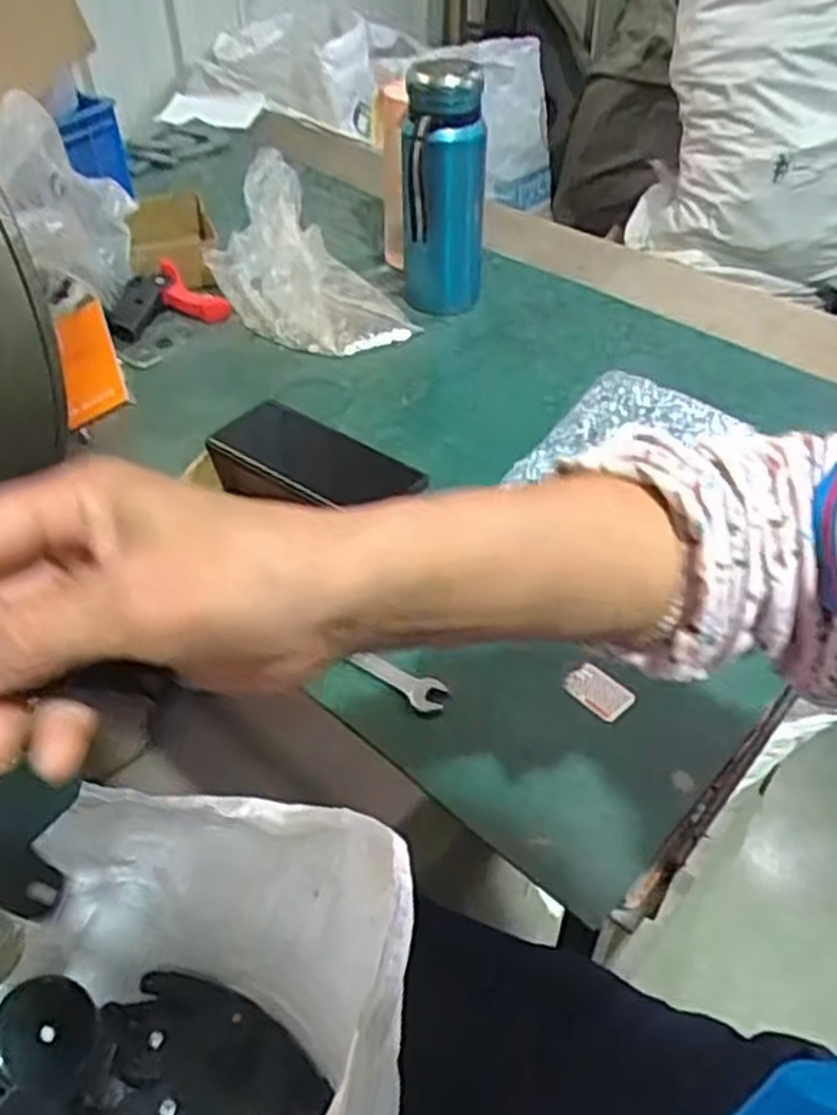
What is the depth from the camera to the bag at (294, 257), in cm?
78.8
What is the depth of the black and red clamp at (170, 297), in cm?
77.2
